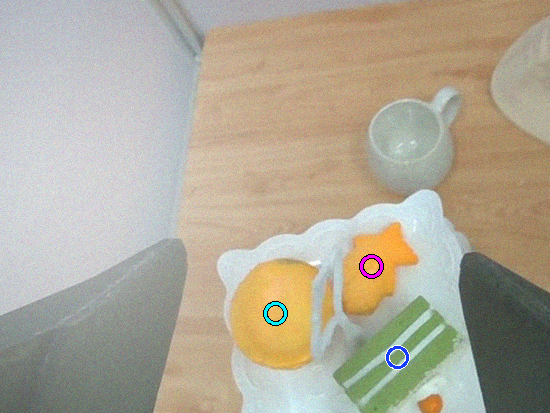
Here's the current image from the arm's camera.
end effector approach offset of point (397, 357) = 2.1 cm
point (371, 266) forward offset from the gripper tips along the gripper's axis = 7.6 cm
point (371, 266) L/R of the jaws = right
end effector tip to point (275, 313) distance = 13.7 cm
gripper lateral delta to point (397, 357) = 3.8 cm to the right
